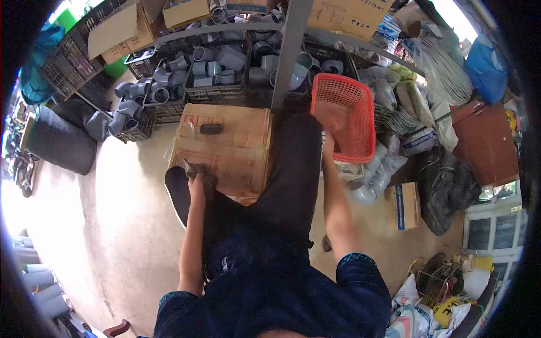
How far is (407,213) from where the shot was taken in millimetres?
882

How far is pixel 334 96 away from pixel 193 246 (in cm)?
97.5

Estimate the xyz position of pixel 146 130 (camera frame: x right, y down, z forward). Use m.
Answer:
(-0.824, -0.268, 0.958)

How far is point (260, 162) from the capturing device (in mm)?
823

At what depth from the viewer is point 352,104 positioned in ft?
2.919

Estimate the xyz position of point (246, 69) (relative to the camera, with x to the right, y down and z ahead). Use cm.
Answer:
(-12.6, -58.4, 88.8)

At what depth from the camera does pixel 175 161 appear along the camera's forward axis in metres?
0.779

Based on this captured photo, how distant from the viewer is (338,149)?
0.927 m

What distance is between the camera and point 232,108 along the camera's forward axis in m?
0.856

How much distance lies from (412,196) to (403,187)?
0.106m

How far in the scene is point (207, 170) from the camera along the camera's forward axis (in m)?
0.606

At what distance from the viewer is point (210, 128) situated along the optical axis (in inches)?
32.91

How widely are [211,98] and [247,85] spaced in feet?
0.720

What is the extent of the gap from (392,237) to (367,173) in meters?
0.575

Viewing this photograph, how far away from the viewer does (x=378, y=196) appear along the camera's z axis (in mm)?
1037

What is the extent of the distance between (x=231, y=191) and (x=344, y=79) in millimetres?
806

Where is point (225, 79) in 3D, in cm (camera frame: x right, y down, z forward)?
(-24.4, -52.2, 89.2)

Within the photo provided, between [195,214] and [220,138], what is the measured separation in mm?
457
